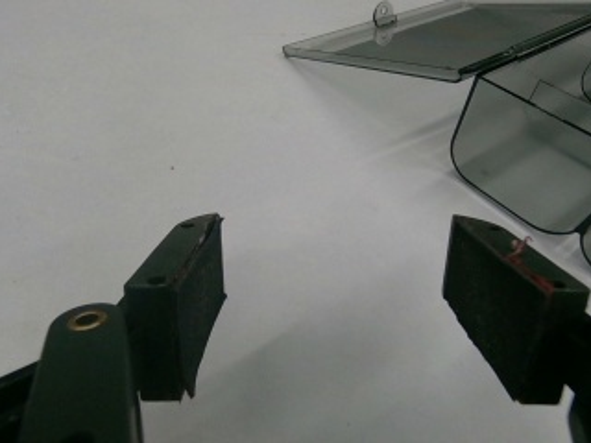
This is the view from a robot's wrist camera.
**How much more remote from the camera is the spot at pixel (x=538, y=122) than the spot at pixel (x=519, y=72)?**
3.0cm

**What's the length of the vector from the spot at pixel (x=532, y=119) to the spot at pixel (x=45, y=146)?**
23.3cm

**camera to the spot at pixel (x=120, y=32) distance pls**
25.0cm

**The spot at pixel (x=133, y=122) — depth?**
18.9cm

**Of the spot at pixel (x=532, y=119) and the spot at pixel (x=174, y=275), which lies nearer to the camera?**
the spot at pixel (x=174, y=275)

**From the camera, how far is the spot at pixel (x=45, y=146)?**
17.4cm

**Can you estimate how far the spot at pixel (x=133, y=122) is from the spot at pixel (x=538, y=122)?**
20.1cm

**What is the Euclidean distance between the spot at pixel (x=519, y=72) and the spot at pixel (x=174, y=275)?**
17.5cm

